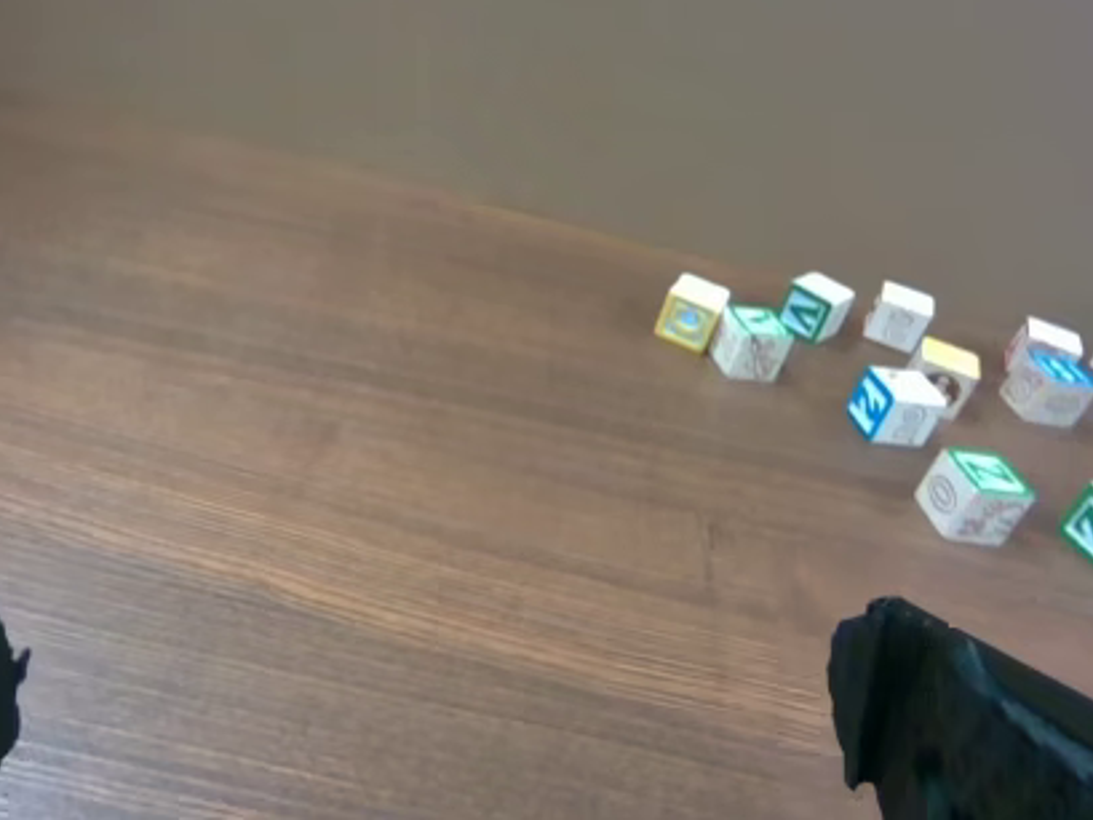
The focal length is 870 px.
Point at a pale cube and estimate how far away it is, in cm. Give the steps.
Position in the image: (974, 495)
Endpoints: (945, 534), (1002, 457)
Span in the image = sqrt((1002 - 945)**2 + (534 - 457)**2) = 96 px
Actual span ~ 4.6 cm
Depth = focal length * actual span / span in the image = 870 * 4.6 / 96 = 41.7 cm
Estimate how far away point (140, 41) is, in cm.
61.5
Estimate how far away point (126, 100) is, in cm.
64.0
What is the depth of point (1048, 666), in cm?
33.8
